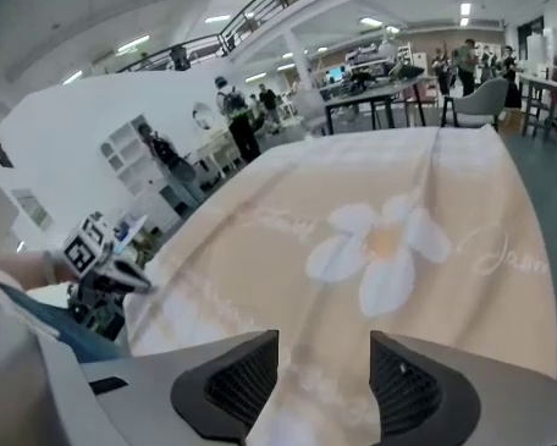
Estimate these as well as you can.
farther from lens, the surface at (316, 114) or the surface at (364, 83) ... surface at (316, 114)
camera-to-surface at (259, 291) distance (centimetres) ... 22
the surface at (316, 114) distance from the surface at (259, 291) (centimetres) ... 304
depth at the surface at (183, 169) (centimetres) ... 297
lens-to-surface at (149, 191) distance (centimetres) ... 308
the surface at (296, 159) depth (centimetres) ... 51
